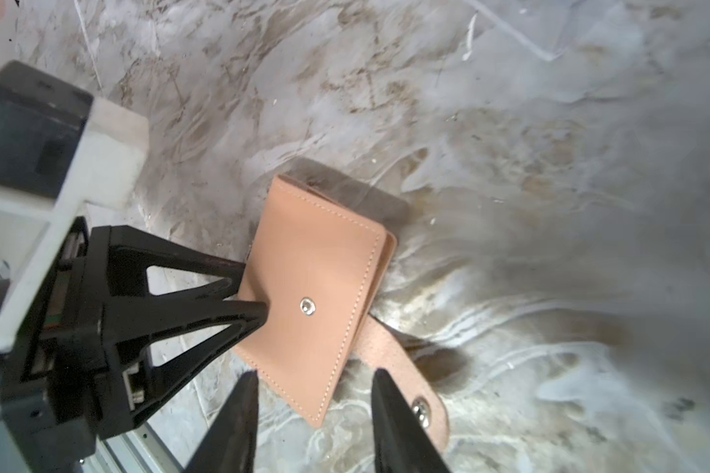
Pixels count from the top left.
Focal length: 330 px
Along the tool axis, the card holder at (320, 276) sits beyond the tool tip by 7.1 centimeters.
